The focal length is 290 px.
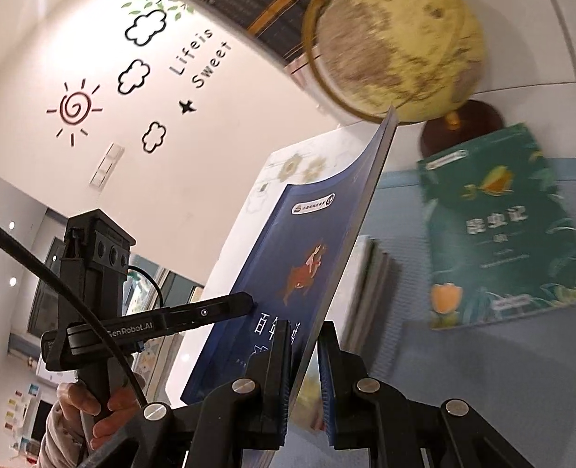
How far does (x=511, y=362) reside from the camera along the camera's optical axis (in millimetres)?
174

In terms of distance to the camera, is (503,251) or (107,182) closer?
(503,251)

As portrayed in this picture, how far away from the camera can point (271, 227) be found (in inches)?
10.25

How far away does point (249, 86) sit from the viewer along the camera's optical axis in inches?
66.32

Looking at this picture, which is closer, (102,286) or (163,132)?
(102,286)

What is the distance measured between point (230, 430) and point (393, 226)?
0.34m

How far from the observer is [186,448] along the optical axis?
61mm

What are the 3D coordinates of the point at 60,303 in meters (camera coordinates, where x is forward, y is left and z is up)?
(0.164, 0.173, -0.048)

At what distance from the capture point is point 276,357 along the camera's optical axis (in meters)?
0.10

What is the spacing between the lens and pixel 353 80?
0.25 metres

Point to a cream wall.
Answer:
(17, 80)

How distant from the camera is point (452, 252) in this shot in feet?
0.88

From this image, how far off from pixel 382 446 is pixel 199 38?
2.03 metres

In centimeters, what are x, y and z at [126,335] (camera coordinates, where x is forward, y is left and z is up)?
(15.7, 10.5, -6.3)

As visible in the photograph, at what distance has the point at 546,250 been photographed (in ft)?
0.61

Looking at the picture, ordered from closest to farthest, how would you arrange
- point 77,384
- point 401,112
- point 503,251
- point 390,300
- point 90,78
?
1. point 77,384
2. point 503,251
3. point 401,112
4. point 390,300
5. point 90,78

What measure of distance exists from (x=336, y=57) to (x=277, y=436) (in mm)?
298

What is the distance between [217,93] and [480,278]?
174.1 centimetres
